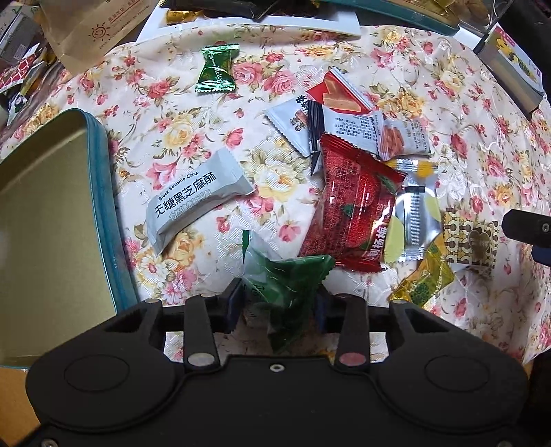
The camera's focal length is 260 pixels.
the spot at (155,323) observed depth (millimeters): 76
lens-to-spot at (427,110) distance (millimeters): 186
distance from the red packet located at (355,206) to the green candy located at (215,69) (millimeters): 154
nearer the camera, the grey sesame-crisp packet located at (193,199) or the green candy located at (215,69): grey sesame-crisp packet
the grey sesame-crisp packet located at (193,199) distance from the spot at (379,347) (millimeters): 158
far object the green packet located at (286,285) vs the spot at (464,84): spot at (464,84)
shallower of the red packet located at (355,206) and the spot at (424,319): spot at (424,319)
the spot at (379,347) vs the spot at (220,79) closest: spot at (379,347)
